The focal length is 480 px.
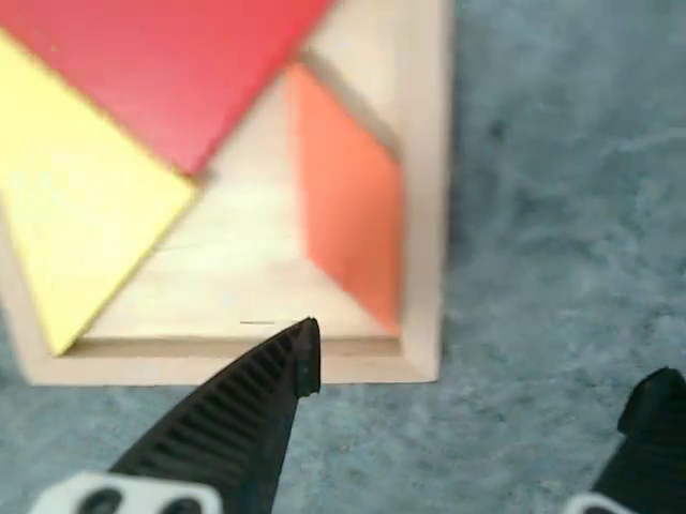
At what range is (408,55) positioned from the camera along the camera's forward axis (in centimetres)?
11.9

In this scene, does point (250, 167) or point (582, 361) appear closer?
point (250, 167)

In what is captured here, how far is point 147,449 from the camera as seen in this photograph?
8.0 centimetres

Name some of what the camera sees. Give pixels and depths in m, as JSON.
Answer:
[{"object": "orange parallelogram", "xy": [349, 203], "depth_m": 0.131}]

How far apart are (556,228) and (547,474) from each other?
0.092 meters

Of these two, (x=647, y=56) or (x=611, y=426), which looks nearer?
(x=647, y=56)

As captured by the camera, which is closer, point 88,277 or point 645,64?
point 645,64

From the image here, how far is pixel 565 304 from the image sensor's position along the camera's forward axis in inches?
5.71

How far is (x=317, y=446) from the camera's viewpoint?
165 millimetres

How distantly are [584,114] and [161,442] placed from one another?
0.122 metres

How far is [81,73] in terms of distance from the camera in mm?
117

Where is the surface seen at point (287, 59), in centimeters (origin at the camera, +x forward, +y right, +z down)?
(11.8, -1.6, -4.8)

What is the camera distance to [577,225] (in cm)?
13.6

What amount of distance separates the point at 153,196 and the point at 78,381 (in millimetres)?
65

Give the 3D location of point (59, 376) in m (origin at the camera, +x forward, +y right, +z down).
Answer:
(0.148, -0.090, 0.036)

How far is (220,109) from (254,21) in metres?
0.022

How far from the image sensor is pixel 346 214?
0.132 m

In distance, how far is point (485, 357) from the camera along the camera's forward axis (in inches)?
5.98
